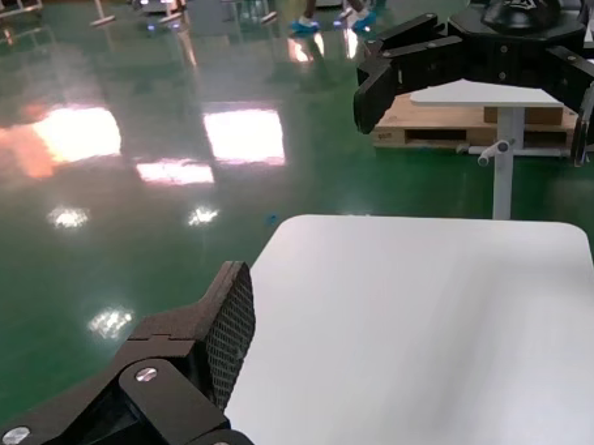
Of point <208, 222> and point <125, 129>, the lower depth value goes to point <208, 222>.
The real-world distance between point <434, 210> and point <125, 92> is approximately 297 centimeters.
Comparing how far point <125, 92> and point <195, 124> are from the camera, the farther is point <125, 92>.
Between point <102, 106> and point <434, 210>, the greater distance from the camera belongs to point <102, 106>.
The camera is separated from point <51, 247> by 301 centimeters.
